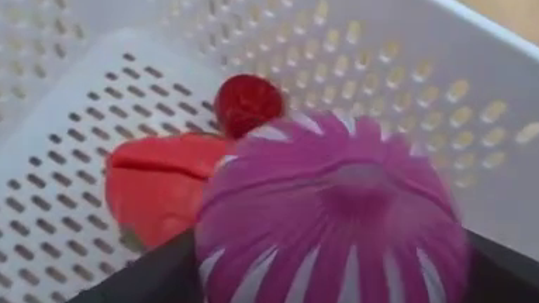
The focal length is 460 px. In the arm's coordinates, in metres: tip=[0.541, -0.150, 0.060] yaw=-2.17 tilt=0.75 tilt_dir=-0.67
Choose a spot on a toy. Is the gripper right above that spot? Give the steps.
Toy: pixel (335, 252)
Spot straight below the gripper: (332, 241)
Gap right in the picture ~ -0.005 m
Gap up in the picture ~ -0.009 m
Picture right, in the arm's axes = (cos(yaw), sin(yaw)) = (cos(-2.17), sin(-2.17)) = (-0.564, -0.826)
Picture up, in the arm's axes = (-sin(yaw), cos(yaw)) = (0.826, -0.564)
Move = gap right * picture right + gap up * picture up = -0.005 * (-0.564, -0.826) + (-0.009) * (0.826, -0.564) = (-0.005, 0.009) m
New position = tip + move = (0.541, -0.150) + (-0.005, 0.009) = (0.536, -0.141) m
Distance to move = sqrt((-0.005)**2 + 0.009**2) = 0.010 m
Lined up (within 0.02 m)? 0.010 < 0.02, so yes
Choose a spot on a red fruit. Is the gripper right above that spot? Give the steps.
Red fruit: pixel (251, 99)
Spot straight below the gripper: (332, 241)
Gap right in the picture ~ -0.022 m
Gap up in the picture ~ 0.060 m
Picture right, in the arm's axes = (cos(yaw), sin(yaw)) = (cos(-2.17), sin(-2.17)) = (-0.564, -0.826)
Picture up, in the arm's axes = (-sin(yaw), cos(yaw)) = (0.826, -0.564)
Move = gap right * picture right + gap up * picture up = -0.022 * (-0.564, -0.826) + 0.060 * (0.826, -0.564) = (0.062, -0.016) m
New position = tip + move = (0.541, -0.150) + (0.062, -0.016) = (0.603, -0.166) m
Distance to move = sqrt(0.062**2 + (-0.016)**2) = 0.064 m
Lined up (within 0.02 m)? 0.064 >= 0.02, so no
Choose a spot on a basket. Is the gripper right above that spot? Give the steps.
Basket: pixel (47, 41)
Spot straight below the gripper: (332, 241)
Gap right in the picture ~ -0.096 m
Gap up in the picture ~ 0.080 m
Picture right, in the arm's axes = (cos(yaw), sin(yaw)) = (cos(-2.17), sin(-2.17)) = (-0.564, -0.826)
Picture up, in the arm's axes = (-sin(yaw), cos(yaw)) = (0.826, -0.564)
Move = gap right * picture right + gap up * picture up = -0.096 * (-0.564, -0.826) + 0.080 * (0.826, -0.564) = (0.120, 0.034) m
New position = tip + move = (0.541, -0.150) + (0.120, 0.034) = (0.661, -0.116) m
Distance to move = sqrt(0.120**2 + 0.034**2) = 0.125 m
Lined up (within 0.02 m)? 0.125 >= 0.02, so no
